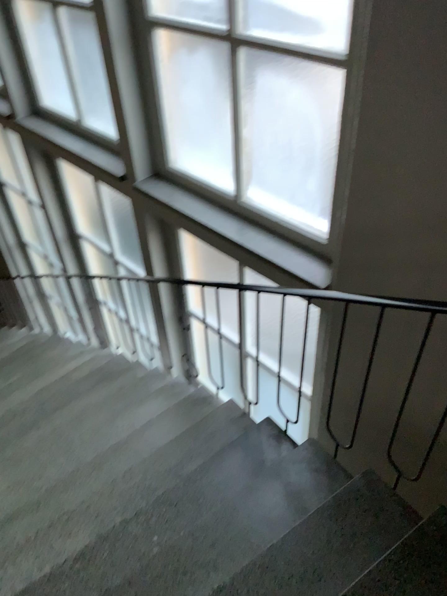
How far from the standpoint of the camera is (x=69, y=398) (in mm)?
3963

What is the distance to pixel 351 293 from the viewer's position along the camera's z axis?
2.13m

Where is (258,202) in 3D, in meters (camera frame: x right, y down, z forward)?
(0.19, -0.48, 2.69)

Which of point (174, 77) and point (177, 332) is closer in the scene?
point (174, 77)

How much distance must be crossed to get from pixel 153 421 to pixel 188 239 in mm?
1298

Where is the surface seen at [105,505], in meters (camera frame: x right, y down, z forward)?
(-0.58, 1.06, 2.46)

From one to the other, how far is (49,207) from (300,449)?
12.0 feet

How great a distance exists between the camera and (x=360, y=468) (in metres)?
2.69

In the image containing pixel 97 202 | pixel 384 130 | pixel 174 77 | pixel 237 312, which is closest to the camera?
pixel 384 130

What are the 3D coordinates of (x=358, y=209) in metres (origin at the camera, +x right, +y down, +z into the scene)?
(0.52, -0.31, 1.89)

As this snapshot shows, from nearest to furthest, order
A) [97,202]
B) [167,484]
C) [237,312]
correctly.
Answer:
[167,484], [237,312], [97,202]

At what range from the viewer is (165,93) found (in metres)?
2.85

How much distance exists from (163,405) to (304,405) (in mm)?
959

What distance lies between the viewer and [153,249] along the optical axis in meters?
3.58

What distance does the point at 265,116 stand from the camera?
2350 millimetres

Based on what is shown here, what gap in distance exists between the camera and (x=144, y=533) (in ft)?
7.10

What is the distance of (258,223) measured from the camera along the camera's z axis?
2.73 m

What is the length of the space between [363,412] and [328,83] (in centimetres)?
154

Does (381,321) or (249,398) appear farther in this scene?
(249,398)

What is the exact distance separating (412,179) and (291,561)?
4.50 ft

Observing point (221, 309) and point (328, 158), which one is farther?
point (221, 309)

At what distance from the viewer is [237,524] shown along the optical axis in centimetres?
203

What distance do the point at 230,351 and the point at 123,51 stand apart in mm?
2076
